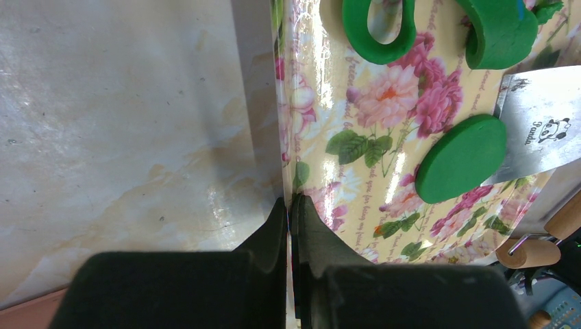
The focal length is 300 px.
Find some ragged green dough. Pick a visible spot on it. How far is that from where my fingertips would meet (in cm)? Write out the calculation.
Where the fingertips would meet: pixel (295, 203), depth ~ 14.9 cm
Ragged green dough: pixel (464, 157), depth ~ 16.9 cm
Ahead = object depth - fingertip depth = 16.9 - 14.9 = 2.0 cm
Right of the fingertips ~ 9.8 cm
Down from the fingertips ~ -2.3 cm
Total distance = sqrt(ahead**2 + right**2 + down**2) = sqrt(2.0**2 + 9.8**2 + (-2.3)**2) = 10.3 cm
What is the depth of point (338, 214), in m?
0.165
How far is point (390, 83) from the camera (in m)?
0.122
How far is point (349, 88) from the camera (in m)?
0.117
